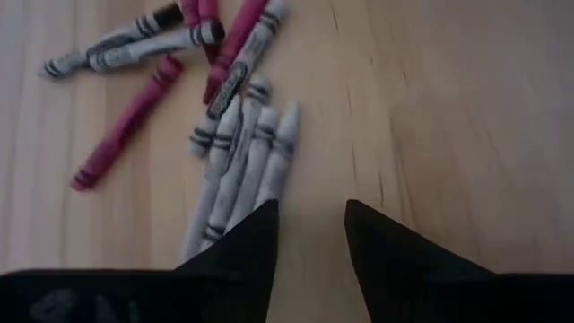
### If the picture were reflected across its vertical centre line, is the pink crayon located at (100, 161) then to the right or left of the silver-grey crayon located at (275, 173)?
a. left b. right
b.

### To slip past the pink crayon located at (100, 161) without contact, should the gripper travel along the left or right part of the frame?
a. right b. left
a.

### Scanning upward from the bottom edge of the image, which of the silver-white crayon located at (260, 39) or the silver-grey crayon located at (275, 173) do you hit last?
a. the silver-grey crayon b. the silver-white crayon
b.

